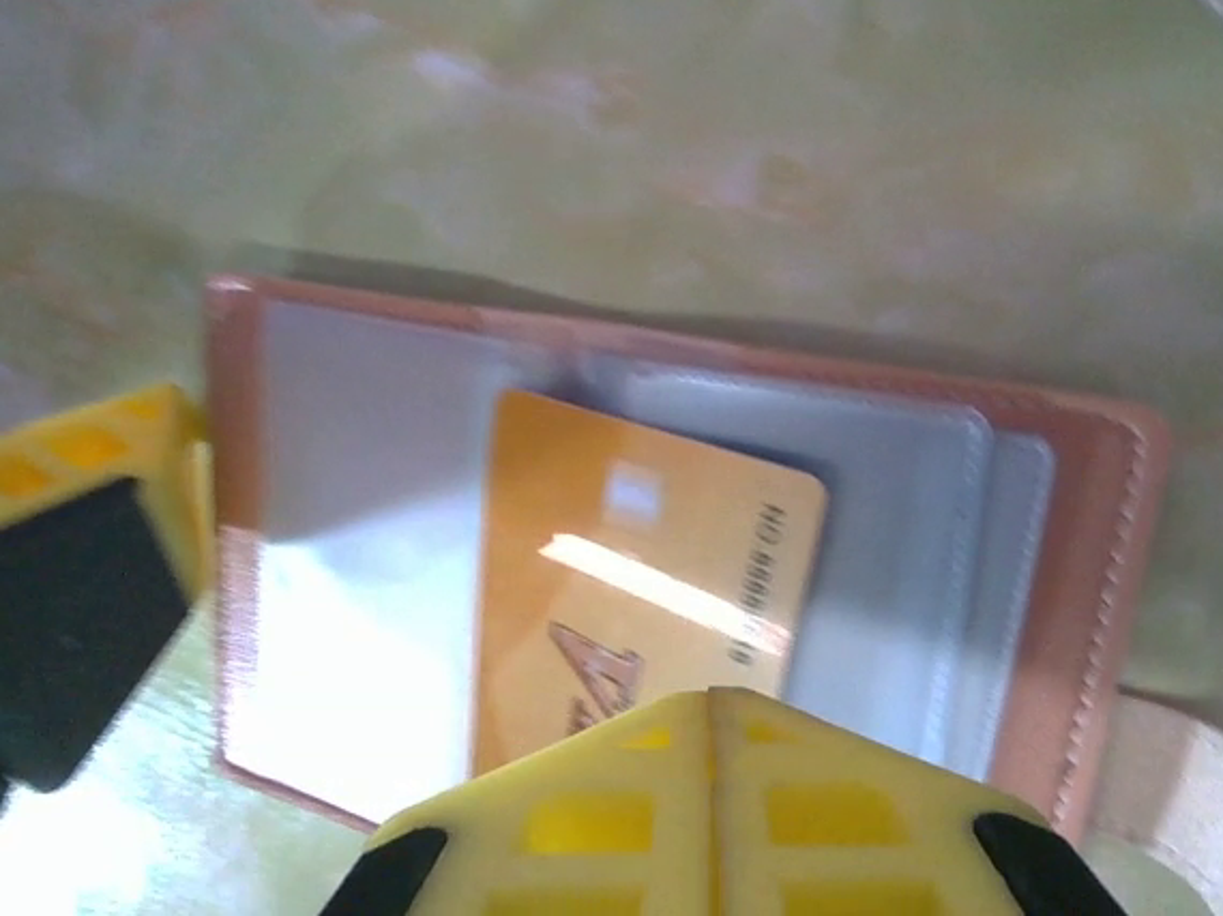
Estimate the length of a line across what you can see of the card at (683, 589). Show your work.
True size ≈ 5.3 cm
Edge pixels: (484, 580), (803, 596)
Size in the image = sqrt((803 - 484)^2 + (596 - 580)^2) = 319 px
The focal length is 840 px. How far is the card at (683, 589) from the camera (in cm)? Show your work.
Depth = focal length * true size / size in the image = 840 * 5.3 / 319 = 14.0 cm
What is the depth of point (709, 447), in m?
0.13
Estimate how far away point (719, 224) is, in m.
0.13
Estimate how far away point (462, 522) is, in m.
0.15
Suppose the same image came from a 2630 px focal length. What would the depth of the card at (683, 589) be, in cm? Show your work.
Depth = focal length * true size / size in the image = 2630 * 5.3 / 319 = 43.7 cm
